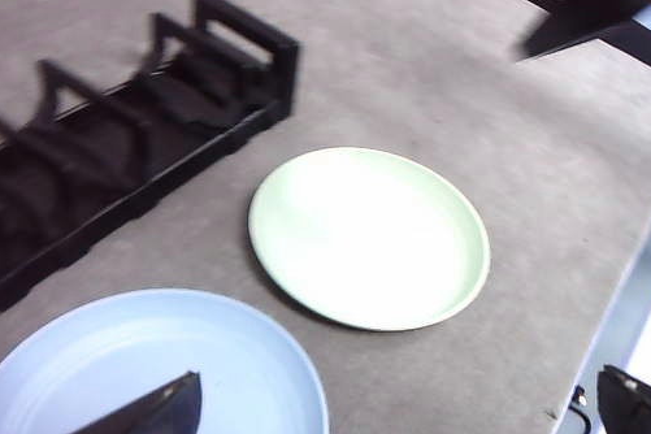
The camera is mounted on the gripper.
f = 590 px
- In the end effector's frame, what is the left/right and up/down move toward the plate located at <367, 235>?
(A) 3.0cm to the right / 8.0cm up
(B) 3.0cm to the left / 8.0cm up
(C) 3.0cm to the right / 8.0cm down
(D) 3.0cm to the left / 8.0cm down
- D
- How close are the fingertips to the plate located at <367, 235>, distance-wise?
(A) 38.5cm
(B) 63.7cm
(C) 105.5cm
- A
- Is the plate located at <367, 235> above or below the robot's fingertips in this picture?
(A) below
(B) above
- B
